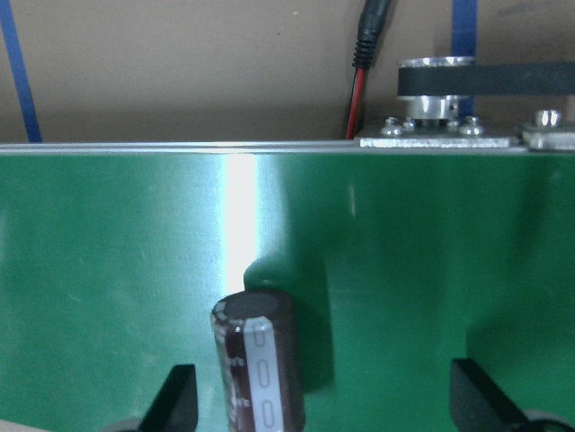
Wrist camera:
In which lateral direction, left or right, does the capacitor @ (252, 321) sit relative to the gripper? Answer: Left.
